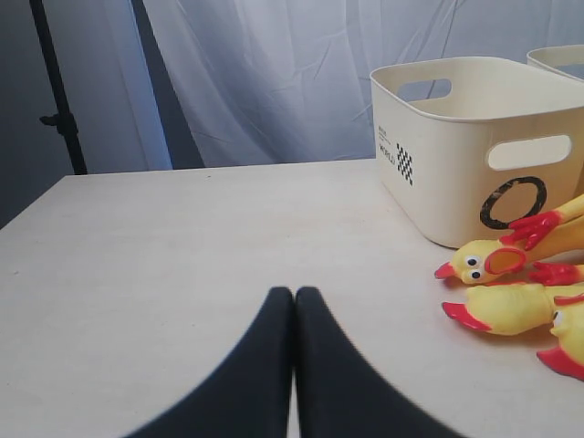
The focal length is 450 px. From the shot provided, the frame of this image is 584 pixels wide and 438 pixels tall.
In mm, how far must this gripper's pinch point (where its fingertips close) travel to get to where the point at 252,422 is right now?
59

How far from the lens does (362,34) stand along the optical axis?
2.506 feet

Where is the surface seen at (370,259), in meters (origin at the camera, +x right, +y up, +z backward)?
(0.082, -0.063, -0.464)

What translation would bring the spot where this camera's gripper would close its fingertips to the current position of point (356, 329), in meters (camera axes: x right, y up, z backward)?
(0.053, -0.078, -0.259)

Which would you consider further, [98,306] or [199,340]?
[98,306]

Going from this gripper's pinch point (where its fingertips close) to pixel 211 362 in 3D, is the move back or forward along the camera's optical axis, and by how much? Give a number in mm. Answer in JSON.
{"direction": "forward", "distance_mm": 242}

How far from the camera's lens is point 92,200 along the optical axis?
0.65 m

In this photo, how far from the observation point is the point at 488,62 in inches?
23.08

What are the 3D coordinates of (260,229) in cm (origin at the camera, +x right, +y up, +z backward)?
(-3.6, -3.7, -53.7)

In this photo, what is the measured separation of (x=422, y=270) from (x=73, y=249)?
397mm

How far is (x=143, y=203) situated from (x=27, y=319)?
0.23 m

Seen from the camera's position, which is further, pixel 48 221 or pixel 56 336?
pixel 48 221

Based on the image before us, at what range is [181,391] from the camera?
1.118 ft

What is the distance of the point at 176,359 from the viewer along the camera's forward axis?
1.207 feet

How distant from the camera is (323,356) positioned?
0.08 meters

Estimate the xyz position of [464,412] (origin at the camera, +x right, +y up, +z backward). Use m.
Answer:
(0.117, -0.144, -0.305)

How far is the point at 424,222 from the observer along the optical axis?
1.532 ft

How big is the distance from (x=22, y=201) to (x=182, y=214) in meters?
0.79

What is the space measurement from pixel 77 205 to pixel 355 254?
0.41m

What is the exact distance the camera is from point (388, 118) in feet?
1.66

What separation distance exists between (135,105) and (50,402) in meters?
0.79

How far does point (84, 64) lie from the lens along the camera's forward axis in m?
0.99

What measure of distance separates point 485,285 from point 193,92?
0.72 meters

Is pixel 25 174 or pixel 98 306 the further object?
pixel 25 174

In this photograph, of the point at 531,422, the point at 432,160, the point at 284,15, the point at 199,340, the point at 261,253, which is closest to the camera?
the point at 531,422

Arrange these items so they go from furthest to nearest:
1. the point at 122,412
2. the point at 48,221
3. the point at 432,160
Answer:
the point at 48,221 > the point at 432,160 > the point at 122,412

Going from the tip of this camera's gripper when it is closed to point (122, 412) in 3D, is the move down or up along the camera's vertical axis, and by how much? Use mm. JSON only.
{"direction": "down", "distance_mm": 123}
